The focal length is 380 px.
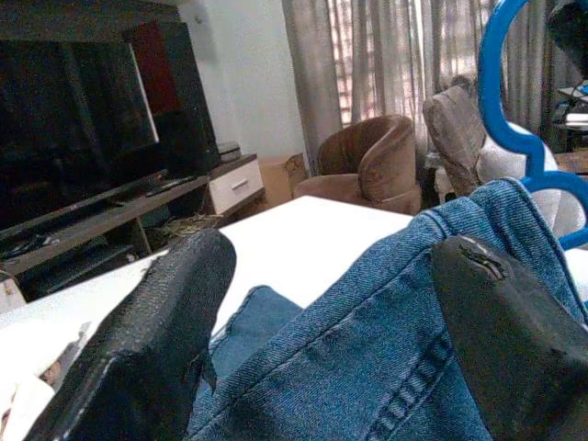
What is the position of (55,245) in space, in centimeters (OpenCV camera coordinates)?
(-79.2, 7.5, 120.7)

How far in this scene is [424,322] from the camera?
0.123 metres

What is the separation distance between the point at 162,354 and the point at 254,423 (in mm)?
74

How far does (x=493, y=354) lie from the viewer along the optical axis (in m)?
0.071

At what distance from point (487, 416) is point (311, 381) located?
0.203 ft

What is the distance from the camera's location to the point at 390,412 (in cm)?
12.5

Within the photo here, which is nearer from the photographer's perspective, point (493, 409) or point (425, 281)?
point (493, 409)

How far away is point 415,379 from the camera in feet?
0.409

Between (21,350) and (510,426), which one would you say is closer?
(510,426)

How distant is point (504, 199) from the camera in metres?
0.116

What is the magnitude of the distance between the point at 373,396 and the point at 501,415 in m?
0.063

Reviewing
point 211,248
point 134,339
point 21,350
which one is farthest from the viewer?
point 21,350

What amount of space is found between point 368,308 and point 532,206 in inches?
2.35

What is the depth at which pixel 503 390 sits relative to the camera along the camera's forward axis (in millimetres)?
68

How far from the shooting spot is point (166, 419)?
0.063 metres

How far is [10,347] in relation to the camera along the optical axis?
1.282 feet

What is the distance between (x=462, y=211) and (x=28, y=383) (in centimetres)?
41.0

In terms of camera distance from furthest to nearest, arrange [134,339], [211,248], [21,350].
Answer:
[21,350]
[211,248]
[134,339]

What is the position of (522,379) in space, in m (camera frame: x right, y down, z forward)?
(0.038, 0.027, 0.063)

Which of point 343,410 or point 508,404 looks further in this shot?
point 343,410

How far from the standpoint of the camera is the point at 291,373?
12.2 centimetres

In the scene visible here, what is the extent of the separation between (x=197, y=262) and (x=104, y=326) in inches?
0.93

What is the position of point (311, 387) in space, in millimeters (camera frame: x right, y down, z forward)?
(5, 54, 123)
